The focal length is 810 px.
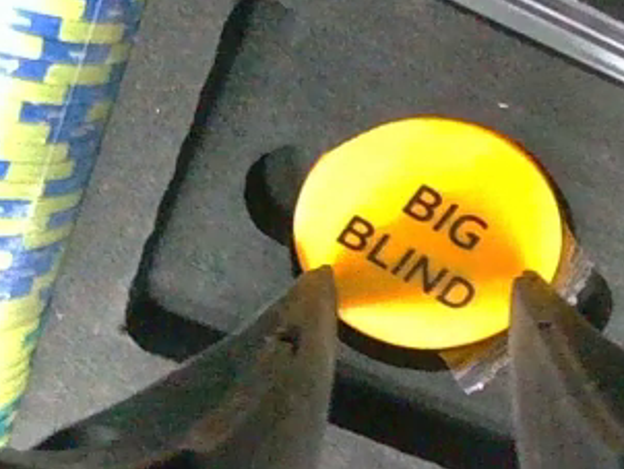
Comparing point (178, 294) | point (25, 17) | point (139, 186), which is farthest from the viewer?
point (178, 294)

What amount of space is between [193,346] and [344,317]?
29 millimetres

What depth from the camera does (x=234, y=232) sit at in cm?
14.8

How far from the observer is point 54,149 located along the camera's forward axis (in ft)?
0.405

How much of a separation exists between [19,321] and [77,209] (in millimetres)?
21

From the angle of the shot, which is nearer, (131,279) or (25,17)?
(25,17)

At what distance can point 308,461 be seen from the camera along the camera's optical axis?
140mm

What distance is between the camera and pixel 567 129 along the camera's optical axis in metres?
0.117

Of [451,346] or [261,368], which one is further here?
[451,346]

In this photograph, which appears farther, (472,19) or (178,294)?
(178,294)

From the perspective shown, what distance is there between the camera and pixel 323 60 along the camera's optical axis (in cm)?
13.1

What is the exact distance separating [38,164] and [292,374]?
1.88 inches

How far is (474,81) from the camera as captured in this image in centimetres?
11.7

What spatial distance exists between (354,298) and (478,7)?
5.7cm

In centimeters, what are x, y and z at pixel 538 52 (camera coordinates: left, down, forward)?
(-3.3, -2.6, 11.2)

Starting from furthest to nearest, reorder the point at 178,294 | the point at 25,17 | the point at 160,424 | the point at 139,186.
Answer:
the point at 178,294 > the point at 139,186 > the point at 25,17 > the point at 160,424

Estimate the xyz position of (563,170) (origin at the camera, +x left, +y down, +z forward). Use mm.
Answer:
(-42, -11, 132)

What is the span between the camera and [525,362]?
13.0 cm

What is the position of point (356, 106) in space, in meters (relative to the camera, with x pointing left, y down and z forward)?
(-0.008, -0.021, 0.134)

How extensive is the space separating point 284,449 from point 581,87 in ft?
0.219

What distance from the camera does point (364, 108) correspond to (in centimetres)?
13.4

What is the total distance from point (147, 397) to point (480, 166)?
66 mm

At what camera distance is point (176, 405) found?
0.089 meters
